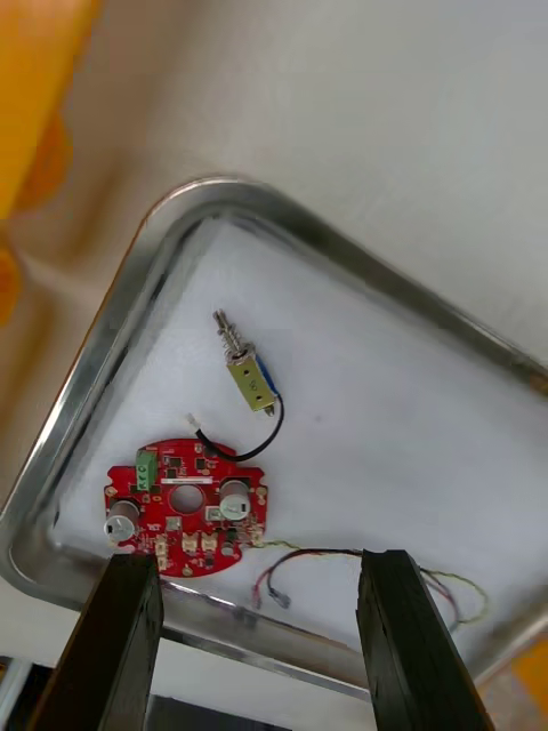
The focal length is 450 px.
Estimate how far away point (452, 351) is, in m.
0.236
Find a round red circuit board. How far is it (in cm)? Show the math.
Pixel: (184, 508)
Opposite edges: (105, 508), (266, 508)
Size in pixels = 266 - 105 = 161 px
True size: about 9.0 cm
Distance = focal length * true size / size in pixels = 450 * 9.0 / 161 = 25.2 cm
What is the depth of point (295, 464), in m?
0.258
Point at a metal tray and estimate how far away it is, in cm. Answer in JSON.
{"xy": [171, 230], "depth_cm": 17.5}
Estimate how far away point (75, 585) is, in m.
0.259
